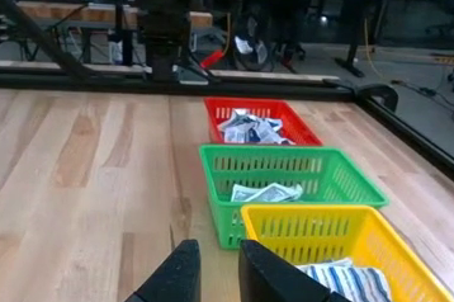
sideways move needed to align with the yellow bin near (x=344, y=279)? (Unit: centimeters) right by 10
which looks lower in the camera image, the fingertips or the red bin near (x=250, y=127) The fingertips
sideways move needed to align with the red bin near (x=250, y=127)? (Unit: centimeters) right by 6
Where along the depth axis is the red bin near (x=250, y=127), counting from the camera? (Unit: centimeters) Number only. 48
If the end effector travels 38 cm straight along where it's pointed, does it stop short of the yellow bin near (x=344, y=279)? No
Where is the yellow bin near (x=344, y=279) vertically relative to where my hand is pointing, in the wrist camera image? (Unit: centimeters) down by 11
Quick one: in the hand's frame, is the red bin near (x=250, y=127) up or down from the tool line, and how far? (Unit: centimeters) down by 4
